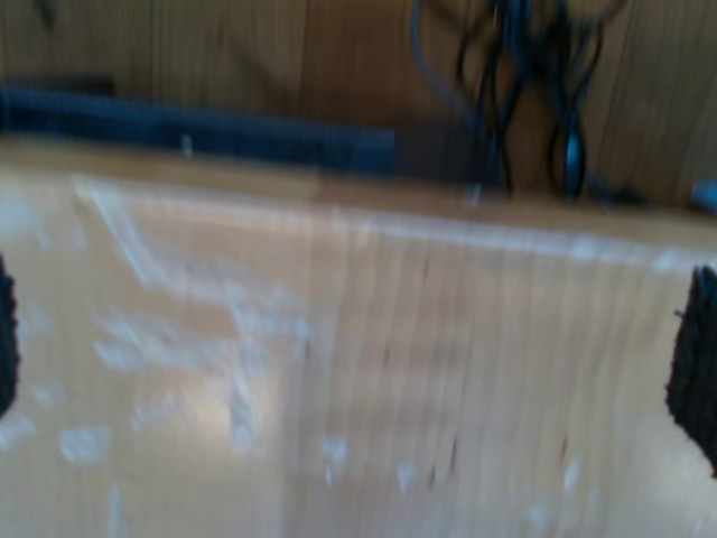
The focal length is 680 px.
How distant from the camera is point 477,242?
15.7 cm

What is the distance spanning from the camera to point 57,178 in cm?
15.9

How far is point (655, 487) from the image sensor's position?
0.176 metres

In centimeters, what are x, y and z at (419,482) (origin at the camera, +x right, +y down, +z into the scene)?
(1.4, 5.7, 18.1)

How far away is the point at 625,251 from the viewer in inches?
6.12

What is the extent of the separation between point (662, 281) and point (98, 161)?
5.32 inches

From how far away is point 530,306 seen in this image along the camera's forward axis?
162 millimetres

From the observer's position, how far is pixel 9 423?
0.605 feet

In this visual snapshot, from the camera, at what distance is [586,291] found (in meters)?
0.159

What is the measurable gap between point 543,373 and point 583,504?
0.131ft

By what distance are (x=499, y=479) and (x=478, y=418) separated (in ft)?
0.062

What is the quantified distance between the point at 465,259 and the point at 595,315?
0.034 metres

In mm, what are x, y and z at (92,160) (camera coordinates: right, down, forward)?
(-66, -25, 164)

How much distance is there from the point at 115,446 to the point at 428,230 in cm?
10.3

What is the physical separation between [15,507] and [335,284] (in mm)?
116

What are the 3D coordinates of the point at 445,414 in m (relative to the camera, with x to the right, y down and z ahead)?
(0.020, 0.038, 0.174)

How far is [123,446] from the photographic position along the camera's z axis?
0.605ft

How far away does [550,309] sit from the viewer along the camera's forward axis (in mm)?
162
